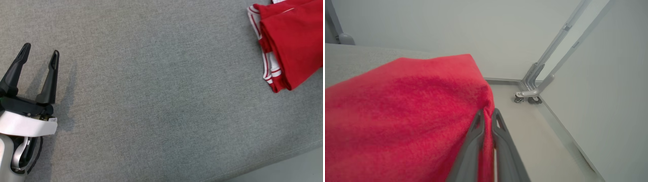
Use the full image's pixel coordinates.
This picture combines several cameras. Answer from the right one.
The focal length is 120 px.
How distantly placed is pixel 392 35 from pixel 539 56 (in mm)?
789

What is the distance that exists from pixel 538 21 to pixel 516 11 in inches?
5.62

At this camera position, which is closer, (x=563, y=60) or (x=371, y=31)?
(x=371, y=31)

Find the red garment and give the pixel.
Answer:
(400, 113)

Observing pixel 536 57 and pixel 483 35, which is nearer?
pixel 483 35

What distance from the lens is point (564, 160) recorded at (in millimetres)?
644

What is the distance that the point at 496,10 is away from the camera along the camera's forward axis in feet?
1.681

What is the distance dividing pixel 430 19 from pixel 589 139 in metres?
0.870

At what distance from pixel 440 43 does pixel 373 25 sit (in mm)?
234

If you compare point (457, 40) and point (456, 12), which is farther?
point (457, 40)

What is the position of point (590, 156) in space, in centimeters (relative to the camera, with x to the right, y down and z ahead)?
(49.9, 26.6, 57.8)

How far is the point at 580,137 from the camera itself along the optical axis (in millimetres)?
613

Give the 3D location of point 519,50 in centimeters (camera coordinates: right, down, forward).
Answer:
(19.1, -29.2, 71.8)

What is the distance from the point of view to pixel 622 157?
47.4cm

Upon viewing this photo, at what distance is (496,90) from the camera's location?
84.7 centimetres

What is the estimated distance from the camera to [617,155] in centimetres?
48.8

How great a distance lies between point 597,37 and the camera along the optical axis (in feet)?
1.791

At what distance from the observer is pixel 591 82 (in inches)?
22.56
